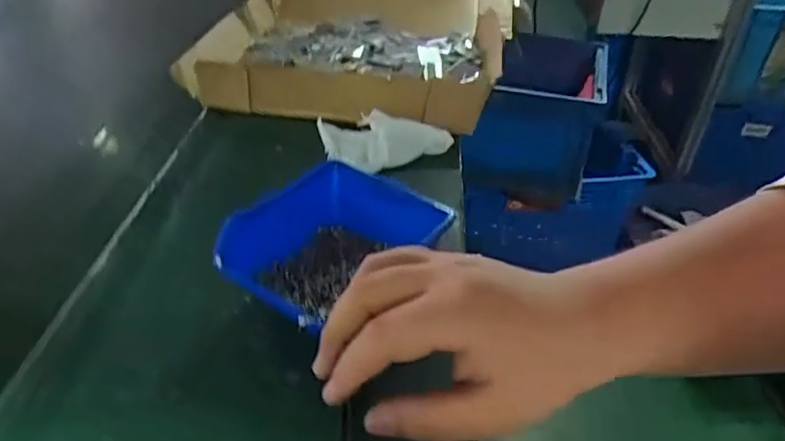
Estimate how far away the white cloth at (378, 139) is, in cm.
58.4
